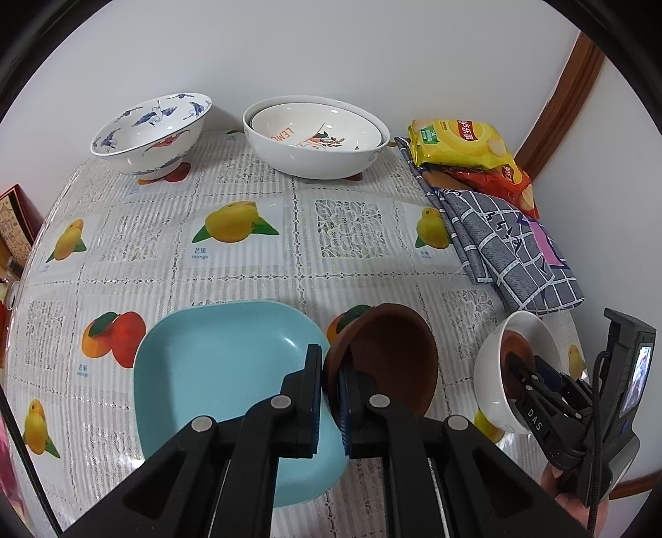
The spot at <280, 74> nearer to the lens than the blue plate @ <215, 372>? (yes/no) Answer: no
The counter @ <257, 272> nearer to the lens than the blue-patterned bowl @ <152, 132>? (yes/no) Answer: yes
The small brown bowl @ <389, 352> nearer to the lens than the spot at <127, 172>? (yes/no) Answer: yes
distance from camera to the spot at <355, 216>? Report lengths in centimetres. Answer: 28.2 cm
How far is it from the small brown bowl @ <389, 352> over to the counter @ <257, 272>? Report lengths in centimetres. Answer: 14.9 cm
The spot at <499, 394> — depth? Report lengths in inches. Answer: 6.1 in
